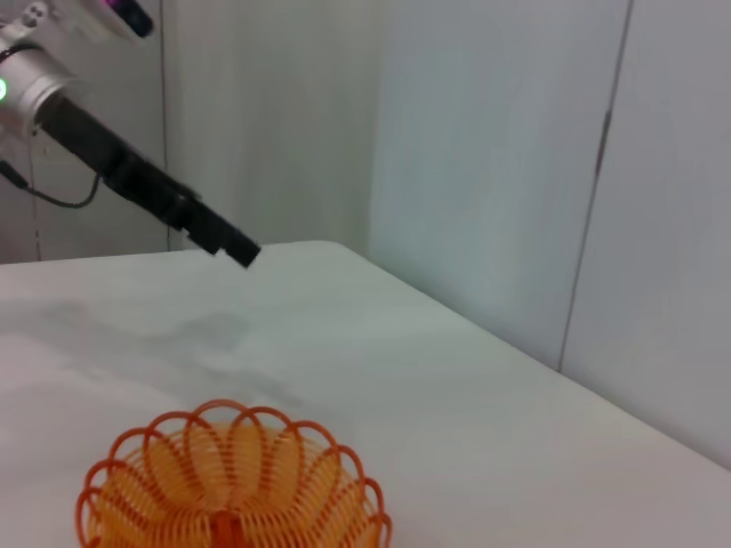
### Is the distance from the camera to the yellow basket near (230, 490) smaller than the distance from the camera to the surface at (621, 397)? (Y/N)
Y

